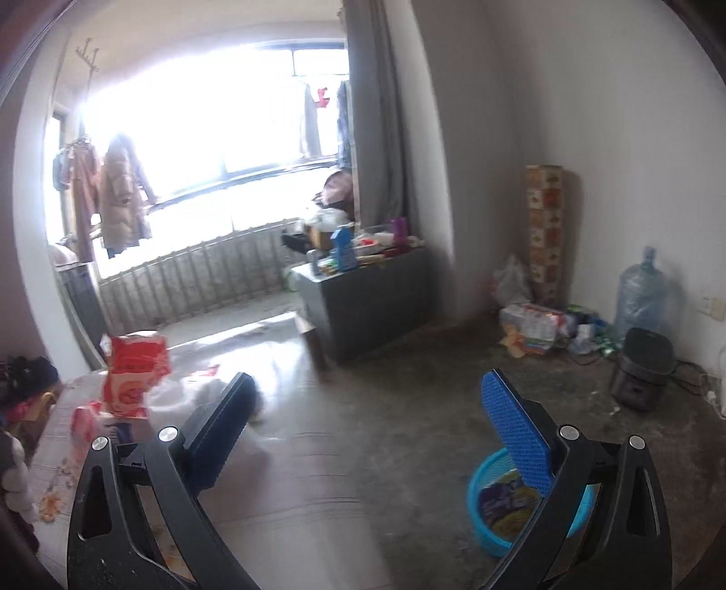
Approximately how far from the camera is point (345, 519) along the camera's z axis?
0.201m

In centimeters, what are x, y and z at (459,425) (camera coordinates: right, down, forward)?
(28.6, 40.7, 80.4)

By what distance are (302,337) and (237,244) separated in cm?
205.4

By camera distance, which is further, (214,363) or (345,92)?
(345,92)

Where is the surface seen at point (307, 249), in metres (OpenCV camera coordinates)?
(-0.443, -0.349, 1.897)

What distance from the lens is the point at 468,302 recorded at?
55.27 inches

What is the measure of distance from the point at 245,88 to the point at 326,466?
114.33 inches

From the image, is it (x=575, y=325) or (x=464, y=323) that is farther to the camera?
(x=464, y=323)

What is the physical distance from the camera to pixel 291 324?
1.865ft

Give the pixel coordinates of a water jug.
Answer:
[640, 294]

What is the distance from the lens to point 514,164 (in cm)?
128.2

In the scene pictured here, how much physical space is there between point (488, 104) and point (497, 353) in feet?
4.158

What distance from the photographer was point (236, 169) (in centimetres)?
210.8

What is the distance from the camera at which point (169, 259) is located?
1.975 m

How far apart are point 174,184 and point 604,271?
317.5 cm

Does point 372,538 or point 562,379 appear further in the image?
point 562,379

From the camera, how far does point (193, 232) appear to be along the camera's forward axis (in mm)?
2010

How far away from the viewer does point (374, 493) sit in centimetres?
62.8

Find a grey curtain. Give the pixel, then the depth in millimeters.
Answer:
(381, 114), 1279 millimeters

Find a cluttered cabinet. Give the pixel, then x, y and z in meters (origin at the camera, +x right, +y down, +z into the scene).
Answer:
[371,294], at (0.002, -0.022, 1.229)
